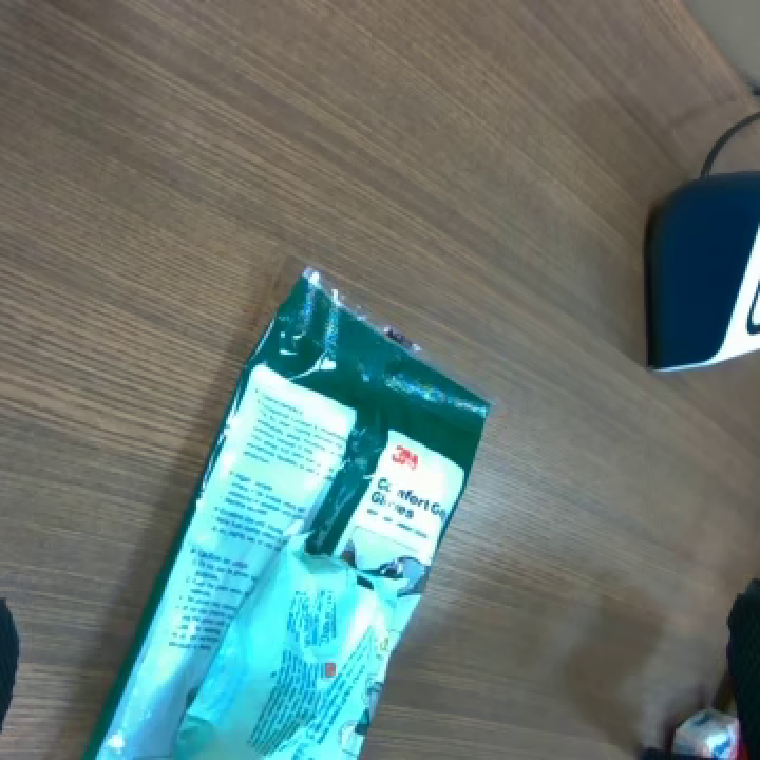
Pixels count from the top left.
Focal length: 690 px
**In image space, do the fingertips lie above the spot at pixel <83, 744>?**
yes

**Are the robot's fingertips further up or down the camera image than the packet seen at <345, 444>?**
down

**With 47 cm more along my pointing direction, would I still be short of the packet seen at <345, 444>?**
no

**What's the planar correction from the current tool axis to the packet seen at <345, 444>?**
0.012 m to the left / 0.085 m down

